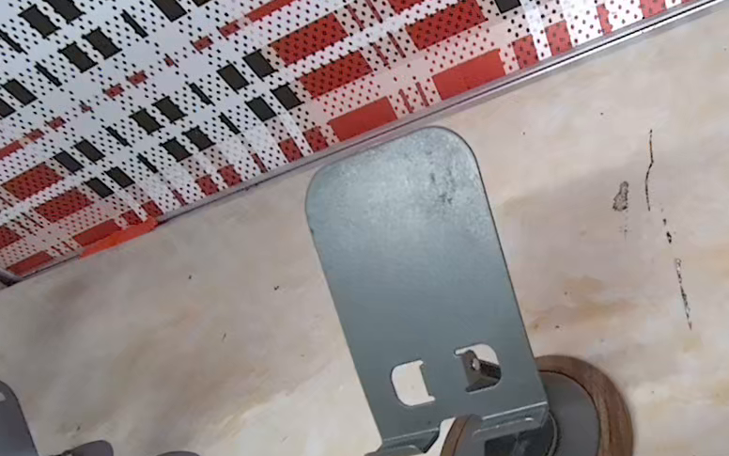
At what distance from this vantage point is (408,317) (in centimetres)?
22.8

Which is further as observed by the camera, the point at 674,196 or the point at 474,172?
the point at 674,196

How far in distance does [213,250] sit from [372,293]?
38.3 cm

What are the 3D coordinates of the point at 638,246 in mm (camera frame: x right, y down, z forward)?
(140, 7, 304)

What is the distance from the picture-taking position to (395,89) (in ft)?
2.000

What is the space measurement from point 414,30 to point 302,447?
1.132ft

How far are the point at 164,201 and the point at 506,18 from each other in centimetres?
42.5

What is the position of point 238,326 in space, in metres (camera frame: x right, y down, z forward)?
(-0.083, 0.068, 0.493)

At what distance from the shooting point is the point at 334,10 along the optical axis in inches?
22.69

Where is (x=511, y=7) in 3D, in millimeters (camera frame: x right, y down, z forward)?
(122, -167, 527)

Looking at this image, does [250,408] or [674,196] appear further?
[250,408]

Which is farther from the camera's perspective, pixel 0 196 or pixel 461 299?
pixel 0 196

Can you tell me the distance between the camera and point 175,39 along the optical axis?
0.637 metres

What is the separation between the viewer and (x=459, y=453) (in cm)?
27.8

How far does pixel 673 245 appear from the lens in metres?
0.290

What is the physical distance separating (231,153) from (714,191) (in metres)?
0.513

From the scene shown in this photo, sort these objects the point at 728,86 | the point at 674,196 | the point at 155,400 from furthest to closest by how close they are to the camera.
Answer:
the point at 155,400, the point at 728,86, the point at 674,196

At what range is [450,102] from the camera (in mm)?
576

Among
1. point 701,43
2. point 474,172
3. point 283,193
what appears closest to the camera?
point 474,172

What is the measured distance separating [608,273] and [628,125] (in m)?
0.113

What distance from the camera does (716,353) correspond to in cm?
23.6

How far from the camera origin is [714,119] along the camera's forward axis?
0.330 meters

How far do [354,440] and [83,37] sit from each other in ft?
1.504
